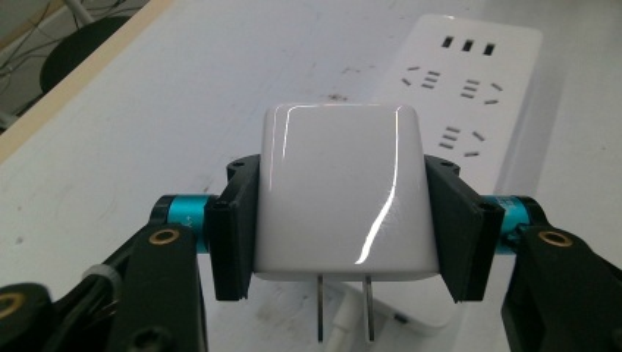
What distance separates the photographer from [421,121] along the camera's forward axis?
19.6cm

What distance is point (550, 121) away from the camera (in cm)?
21.2

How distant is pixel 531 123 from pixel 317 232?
20.1 cm

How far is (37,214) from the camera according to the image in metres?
0.257

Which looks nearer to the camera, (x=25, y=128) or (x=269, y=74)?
(x=269, y=74)

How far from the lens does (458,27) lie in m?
0.232

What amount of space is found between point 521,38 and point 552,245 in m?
0.206

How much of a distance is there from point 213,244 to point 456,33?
233 mm

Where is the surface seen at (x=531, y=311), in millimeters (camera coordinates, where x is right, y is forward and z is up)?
(45, 64, -27)

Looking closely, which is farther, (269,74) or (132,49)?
(132,49)

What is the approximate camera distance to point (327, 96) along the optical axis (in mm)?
263

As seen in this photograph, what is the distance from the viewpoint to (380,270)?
0.273 feet

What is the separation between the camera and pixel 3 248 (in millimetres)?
246

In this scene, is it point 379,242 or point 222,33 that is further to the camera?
point 222,33

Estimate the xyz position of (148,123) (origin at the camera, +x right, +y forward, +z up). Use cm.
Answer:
(-14.7, 28.7, 4.7)

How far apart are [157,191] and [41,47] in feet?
7.151

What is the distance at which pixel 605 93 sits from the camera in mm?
215

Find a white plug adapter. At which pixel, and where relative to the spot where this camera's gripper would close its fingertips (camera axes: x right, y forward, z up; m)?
(341, 198), offset (-0.001, -0.025, 0.001)
